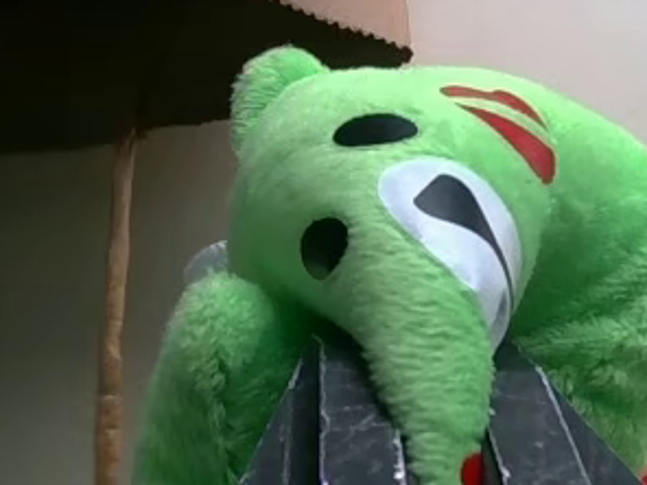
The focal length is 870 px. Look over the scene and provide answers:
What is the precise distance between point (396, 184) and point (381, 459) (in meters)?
0.031

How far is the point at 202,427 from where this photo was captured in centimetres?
9.2

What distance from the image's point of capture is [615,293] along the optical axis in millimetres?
103

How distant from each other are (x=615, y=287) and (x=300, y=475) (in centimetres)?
5.3

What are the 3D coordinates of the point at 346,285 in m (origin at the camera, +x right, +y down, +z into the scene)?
(0.002, 0.004, 0.082)

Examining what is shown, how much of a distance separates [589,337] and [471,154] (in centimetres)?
2.8

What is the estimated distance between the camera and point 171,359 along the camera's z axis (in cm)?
9.6

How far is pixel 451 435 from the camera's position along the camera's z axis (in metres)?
0.068

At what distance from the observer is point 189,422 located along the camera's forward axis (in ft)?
0.306

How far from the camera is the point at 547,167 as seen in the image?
3.97 inches

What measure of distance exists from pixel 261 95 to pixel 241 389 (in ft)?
0.146

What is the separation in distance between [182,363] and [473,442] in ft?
0.123

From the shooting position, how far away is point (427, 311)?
0.075 m

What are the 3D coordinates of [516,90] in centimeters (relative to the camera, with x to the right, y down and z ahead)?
(2.4, -1.9, 10.8)

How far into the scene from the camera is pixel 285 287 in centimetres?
9.2

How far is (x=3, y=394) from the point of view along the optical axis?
0.186 meters

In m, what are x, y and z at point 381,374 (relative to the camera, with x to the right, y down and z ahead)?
(0.005, 0.011, 0.074)

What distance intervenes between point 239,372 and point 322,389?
17 millimetres
